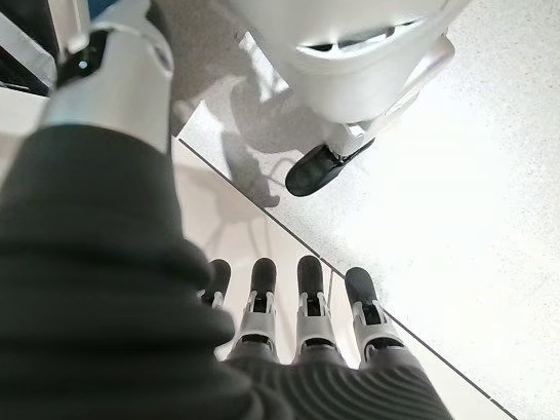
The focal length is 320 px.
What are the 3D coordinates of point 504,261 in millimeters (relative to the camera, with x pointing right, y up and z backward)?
(396, -90, -586)

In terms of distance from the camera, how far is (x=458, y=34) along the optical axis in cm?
54.4

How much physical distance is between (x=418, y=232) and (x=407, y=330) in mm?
190

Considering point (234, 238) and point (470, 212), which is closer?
point (234, 238)

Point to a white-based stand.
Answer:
(357, 50)

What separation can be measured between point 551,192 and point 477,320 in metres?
0.255

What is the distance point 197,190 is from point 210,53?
0.336m

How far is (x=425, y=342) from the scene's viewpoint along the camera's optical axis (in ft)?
2.052

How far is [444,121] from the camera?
0.568 metres

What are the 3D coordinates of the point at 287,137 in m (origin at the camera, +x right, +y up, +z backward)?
(0.016, 0.142, -0.617)

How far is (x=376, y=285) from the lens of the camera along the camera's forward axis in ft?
2.072

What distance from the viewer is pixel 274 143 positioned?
623 mm

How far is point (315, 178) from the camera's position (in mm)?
577

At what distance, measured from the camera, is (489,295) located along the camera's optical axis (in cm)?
59.7

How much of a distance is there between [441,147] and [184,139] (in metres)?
0.488

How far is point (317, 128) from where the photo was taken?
1.987 feet

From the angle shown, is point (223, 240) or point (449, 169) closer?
point (223, 240)

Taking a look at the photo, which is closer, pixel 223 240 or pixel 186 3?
pixel 223 240
